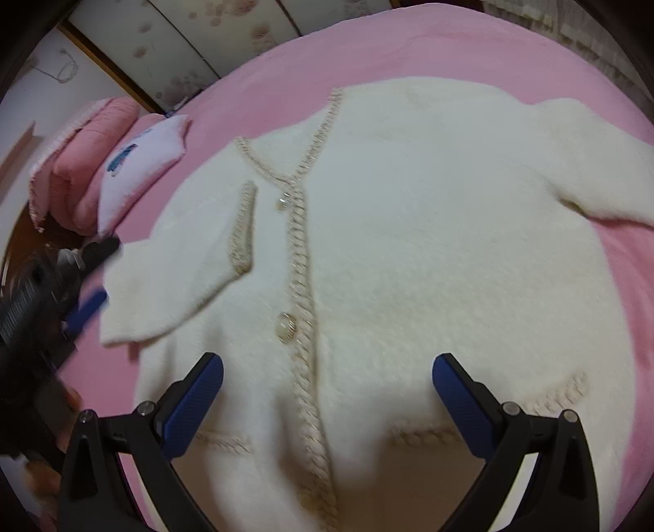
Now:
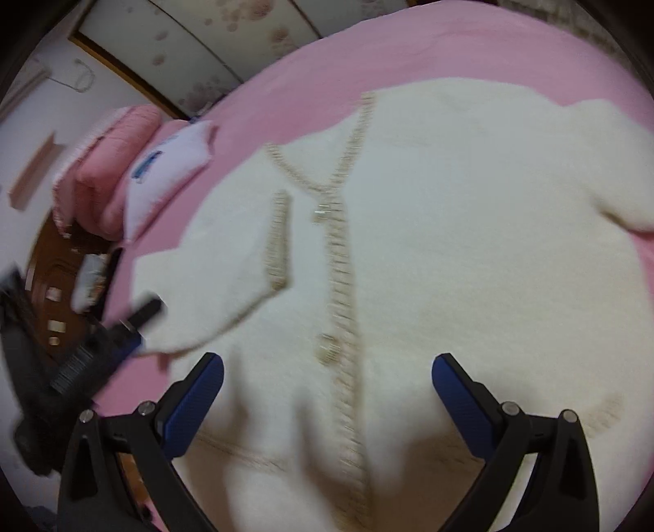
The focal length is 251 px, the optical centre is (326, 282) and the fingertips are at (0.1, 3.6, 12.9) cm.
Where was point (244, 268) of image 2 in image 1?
[210, 255]
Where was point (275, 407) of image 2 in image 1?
[239, 388]
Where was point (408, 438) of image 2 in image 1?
[365, 412]
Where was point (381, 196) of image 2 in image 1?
[342, 186]
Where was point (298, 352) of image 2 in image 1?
[260, 332]
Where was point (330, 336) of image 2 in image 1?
[290, 315]
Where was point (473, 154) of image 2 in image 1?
[434, 148]
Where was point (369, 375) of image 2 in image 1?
[325, 350]
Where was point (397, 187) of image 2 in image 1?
[357, 177]
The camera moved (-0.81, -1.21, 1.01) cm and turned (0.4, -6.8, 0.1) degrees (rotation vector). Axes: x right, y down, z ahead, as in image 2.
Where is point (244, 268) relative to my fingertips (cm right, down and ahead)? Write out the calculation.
Match in image 1: (210, 255)
Lens distortion: too large to triangulate
Estimated depth ≈ 25.1 cm
Right of the camera ≈ -8.6 cm
Down from the camera ≈ -1.4 cm
From the fingertips = (right, down, depth) - fingertips = (-8.6, -1.4, 25.1) - (0.1, 3.6, 12.9) = (-8.7, -5.0, 12.2) cm
Is that point where the fingertips would close? no
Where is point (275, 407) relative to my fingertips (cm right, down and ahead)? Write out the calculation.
Match in image 1: (239, 388)
Lens distortion: too large to triangulate
Estimated depth ≈ 17.4 cm
Right of the camera ≈ -4.0 cm
Down from the camera ≈ 9.7 cm
From the fingertips = (right, down, depth) - fingertips = (-4.0, 9.7, 17.4) - (0.1, 3.6, 12.9) = (-4.1, 6.1, 4.5) cm
Is that point where the fingertips would close? no
